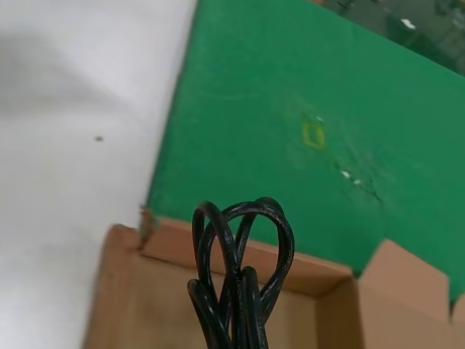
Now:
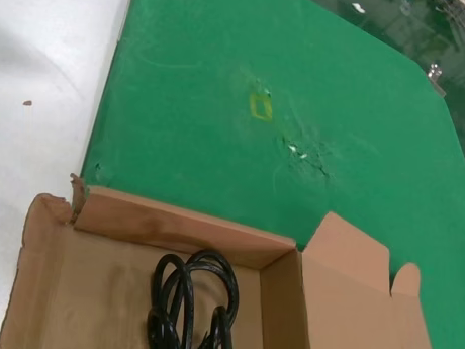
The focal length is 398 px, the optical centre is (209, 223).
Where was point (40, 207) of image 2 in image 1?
[114, 237]
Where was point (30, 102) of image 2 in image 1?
[102, 138]
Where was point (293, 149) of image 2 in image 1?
[346, 175]
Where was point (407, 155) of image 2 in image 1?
out of view
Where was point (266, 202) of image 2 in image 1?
[320, 228]
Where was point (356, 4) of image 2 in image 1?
[405, 20]
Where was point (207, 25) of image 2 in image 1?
[261, 58]
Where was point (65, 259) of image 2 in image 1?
[134, 283]
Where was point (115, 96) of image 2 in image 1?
[177, 129]
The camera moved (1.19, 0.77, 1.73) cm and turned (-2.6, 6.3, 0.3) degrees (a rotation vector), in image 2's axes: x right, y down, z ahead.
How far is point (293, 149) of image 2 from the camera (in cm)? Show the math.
In image 1: (346, 175)
Lens distortion: small
With the camera's turn undone = (346, 175) rotated by (2.6, -6.3, -0.3) degrees = (299, 158)
Shift in y = 158 - 149 = 9 px, too small to triangulate
Depth by eye ≈ 47.2 cm
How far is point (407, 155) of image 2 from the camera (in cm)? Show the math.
In image 1: out of view, so can't triangulate
Depth by eye ≈ 59.6 cm
